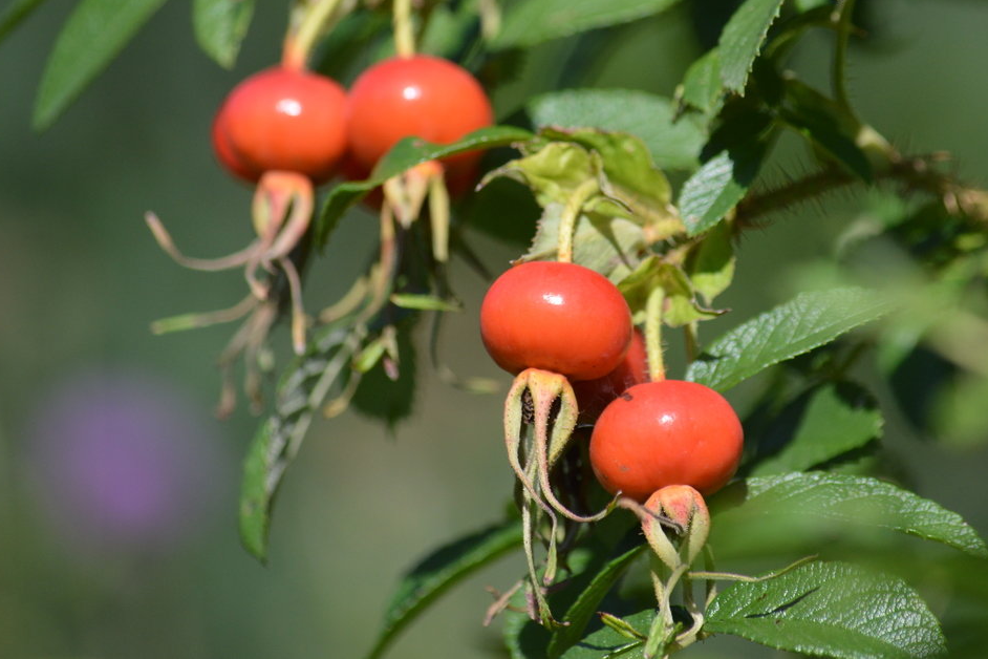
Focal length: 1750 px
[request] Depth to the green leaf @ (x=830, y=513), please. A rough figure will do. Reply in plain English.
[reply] That's 24 cm.
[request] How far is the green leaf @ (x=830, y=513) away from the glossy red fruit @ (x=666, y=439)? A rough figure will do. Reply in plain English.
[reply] About 3 cm apart.
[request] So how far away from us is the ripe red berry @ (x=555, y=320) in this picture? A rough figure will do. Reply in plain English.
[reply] Approximately 24 cm.
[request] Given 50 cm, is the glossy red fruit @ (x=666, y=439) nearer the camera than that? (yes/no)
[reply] yes
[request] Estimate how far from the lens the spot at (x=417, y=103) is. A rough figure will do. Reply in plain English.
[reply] Roughly 29 cm.
